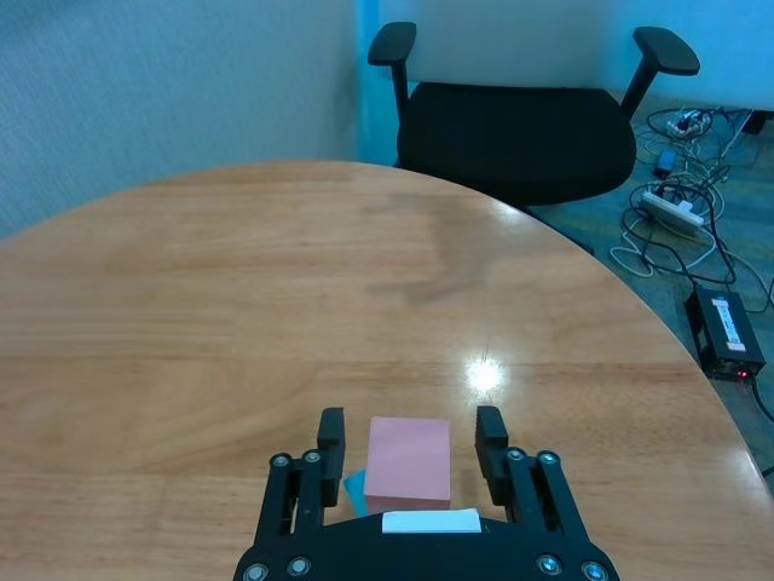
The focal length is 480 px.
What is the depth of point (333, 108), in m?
1.098
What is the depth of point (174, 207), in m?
0.422
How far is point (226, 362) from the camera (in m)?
0.309
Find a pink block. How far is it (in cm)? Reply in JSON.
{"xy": [408, 460], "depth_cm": 15.7}
